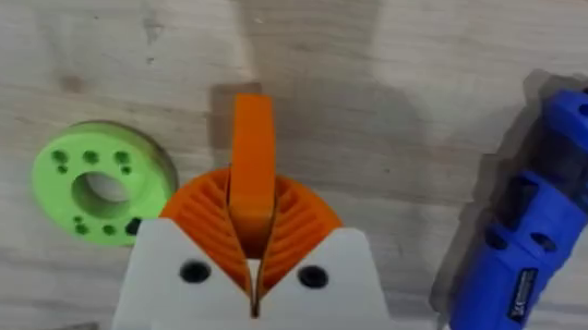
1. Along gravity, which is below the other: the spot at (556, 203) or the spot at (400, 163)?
The spot at (400, 163)
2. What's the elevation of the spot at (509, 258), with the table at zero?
3.6 cm
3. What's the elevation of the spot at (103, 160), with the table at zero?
2.0 cm
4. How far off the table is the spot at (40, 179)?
1.9 cm
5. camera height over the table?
22.7 cm
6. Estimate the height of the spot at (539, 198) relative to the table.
3.1 cm
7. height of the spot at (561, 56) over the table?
0.0 cm
